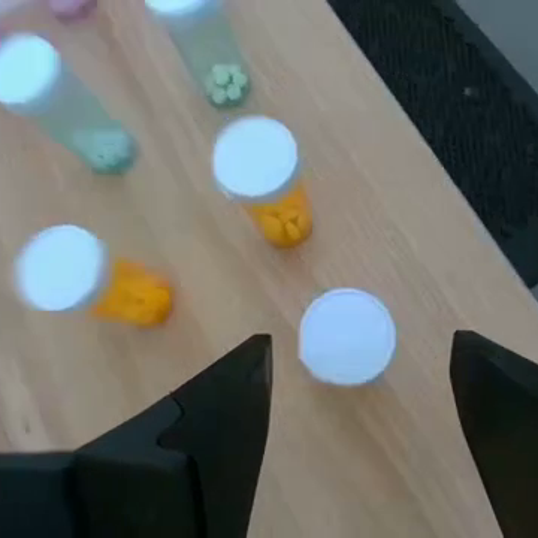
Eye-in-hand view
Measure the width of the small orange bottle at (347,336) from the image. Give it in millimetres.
26 millimetres
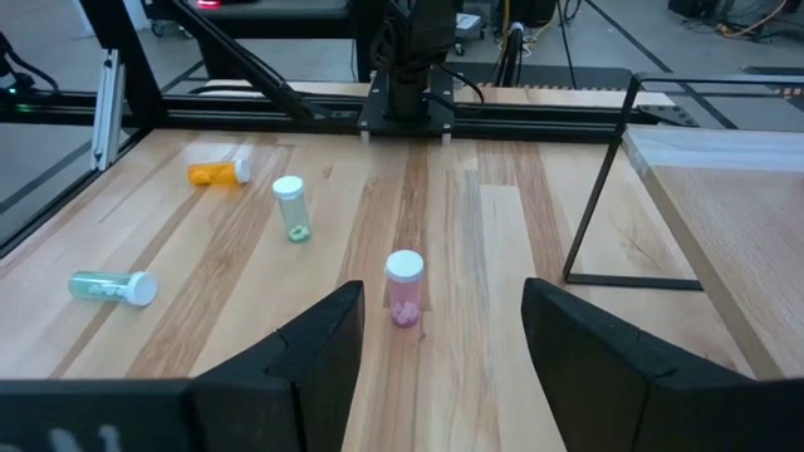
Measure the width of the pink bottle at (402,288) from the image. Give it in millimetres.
24 millimetres
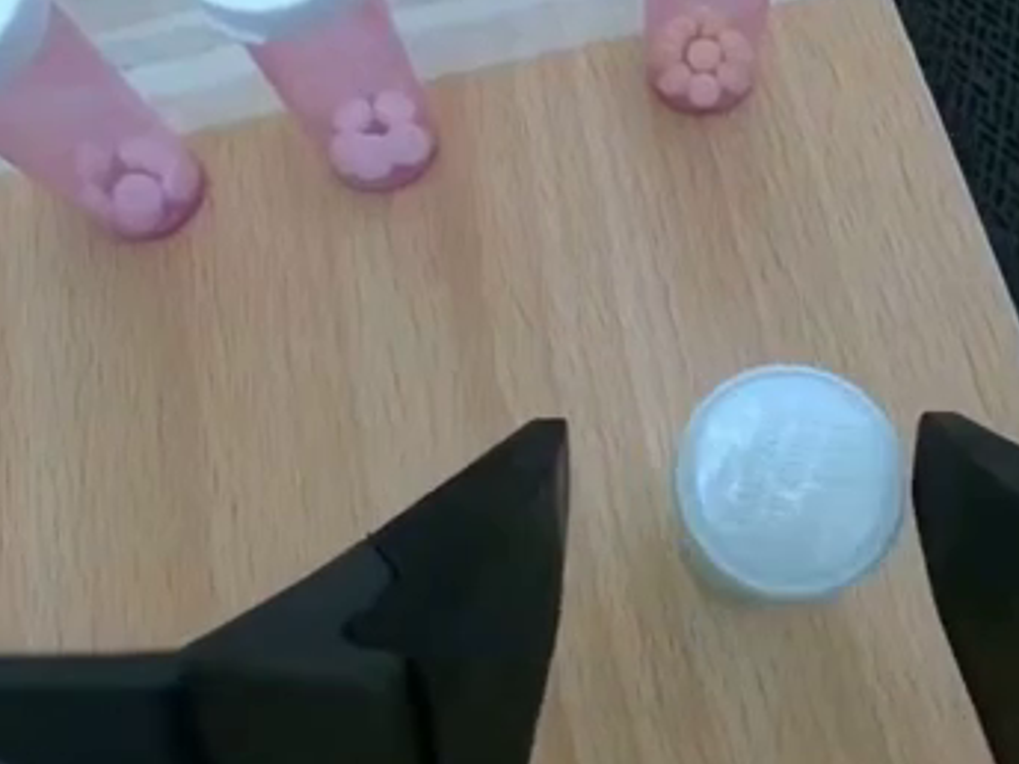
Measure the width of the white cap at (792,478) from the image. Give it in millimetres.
25 millimetres
